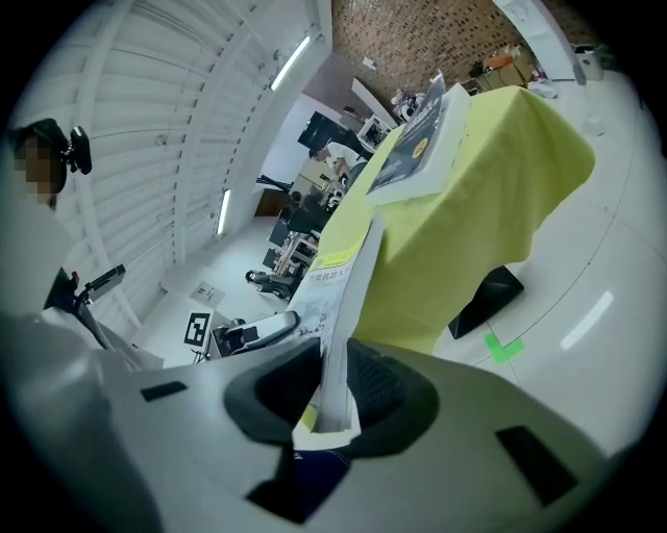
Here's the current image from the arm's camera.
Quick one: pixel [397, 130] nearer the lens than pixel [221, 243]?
yes
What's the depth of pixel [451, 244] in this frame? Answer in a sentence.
The distance from the camera to pixel [451, 244] is 0.6 feet.
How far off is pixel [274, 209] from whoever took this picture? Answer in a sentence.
The z-distance from the camera to pixel [274, 209] is 19.5 feet.
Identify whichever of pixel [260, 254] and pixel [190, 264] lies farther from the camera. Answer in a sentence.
Between pixel [260, 254] and pixel [190, 264], the object deeper in the scene is pixel [260, 254].
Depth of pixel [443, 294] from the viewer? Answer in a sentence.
The camera is separated from pixel [443, 294] by 0.8 feet.
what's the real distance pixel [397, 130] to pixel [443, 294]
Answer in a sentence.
A string stretched from pixel [397, 130] to pixel [443, 294] would measure 2.0 feet.
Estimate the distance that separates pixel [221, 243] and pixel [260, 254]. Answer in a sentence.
Measured point to point, pixel [221, 243] and pixel [260, 254] are 3.8 feet apart.
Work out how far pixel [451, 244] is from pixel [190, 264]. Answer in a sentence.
From pixel [451, 244] to pixel [190, 264] it is 14.4 feet.
